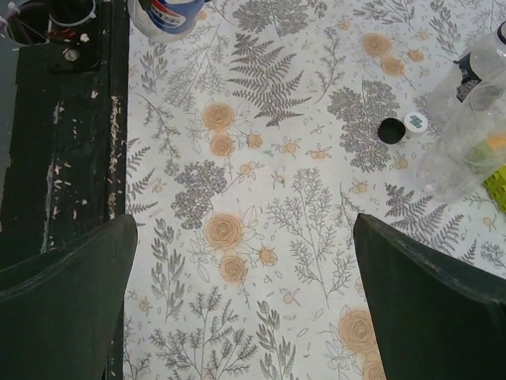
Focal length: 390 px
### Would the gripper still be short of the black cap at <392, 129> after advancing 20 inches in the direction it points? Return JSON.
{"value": false}

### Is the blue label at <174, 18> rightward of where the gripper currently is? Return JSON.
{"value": false}

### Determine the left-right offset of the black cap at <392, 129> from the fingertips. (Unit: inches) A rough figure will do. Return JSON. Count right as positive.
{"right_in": 7}

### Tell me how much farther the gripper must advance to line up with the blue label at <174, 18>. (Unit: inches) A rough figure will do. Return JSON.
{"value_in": 6}

